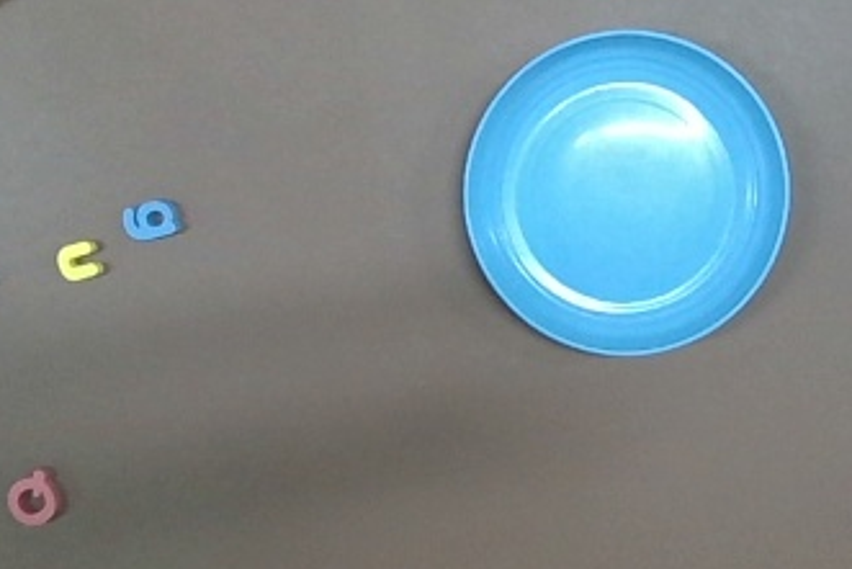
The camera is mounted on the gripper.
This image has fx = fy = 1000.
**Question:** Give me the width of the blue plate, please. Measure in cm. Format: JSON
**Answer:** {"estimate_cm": 19.6}

